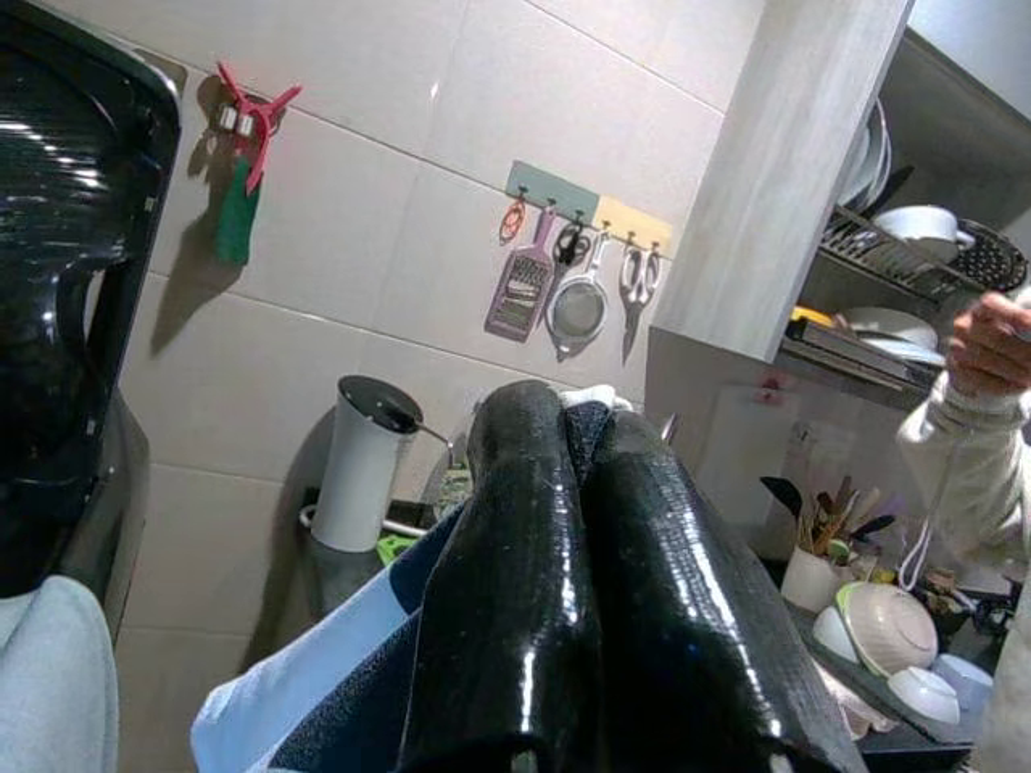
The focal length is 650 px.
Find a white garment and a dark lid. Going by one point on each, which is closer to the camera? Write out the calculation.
White garment: pixel (986, 503), depth: about 66.4 cm
Dark lid: pixel (374, 398), depth: about 95.4 cm
Compare the depths: 66.4 < 95.4
Answer: white garment
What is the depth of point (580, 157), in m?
1.024
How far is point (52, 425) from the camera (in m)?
0.564
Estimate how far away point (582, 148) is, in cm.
102.1
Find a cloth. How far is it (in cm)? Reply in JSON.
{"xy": [58, 685], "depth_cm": 43.2}
